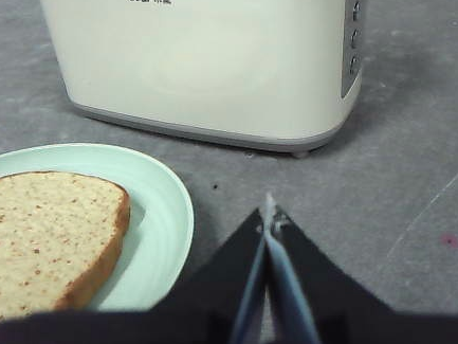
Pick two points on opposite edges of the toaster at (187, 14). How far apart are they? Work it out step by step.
True size ≈ 24.3 cm
Edge pixels: (44, 14), (365, 14)
Size in the image = 365 − 44 = 321 px
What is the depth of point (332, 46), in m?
0.32
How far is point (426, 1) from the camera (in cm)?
66.3
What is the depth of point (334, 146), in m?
0.38
